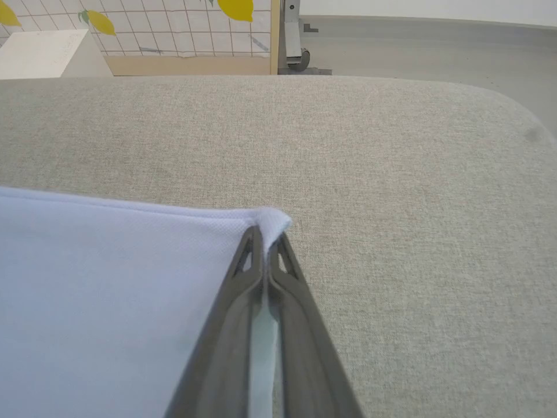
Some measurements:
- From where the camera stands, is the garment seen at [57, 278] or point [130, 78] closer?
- Should be the garment seen at [57, 278].
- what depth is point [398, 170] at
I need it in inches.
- It's 8.9 inches away.
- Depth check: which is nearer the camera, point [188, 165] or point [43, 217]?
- It's point [43, 217].
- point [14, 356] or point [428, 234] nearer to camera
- Point [14, 356], it seems.
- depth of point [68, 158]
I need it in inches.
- The camera is 8.4 inches from point [68, 158].
